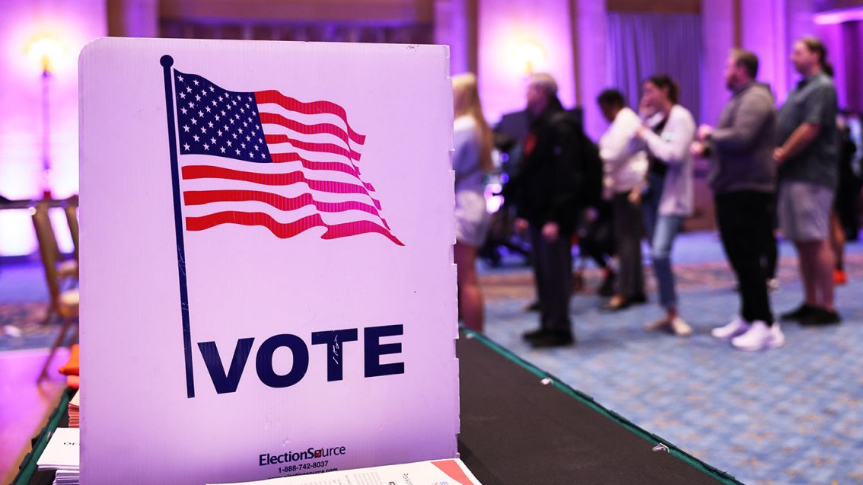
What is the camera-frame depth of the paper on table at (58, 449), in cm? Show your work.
Opposite edges: (36, 463), (79, 463)
Physical span across the view ≈ 4.8 cm
Apparent span = 79 - 36 = 43 px
Focal length ≈ 880 px
Distance from the camera = focal length · physical span / apparent span = 880 · 4.8 / 43 = 98.2 cm
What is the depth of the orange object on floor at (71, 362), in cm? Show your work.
Opposite edges: (74, 344), (74, 375)
Physical span across the view ≈ 4.5 cm
Apparent span = 375 - 344 = 31 px
Distance from the camera = focal length · physical span / apparent span = 880 · 4.5 / 31 = 127.7 cm
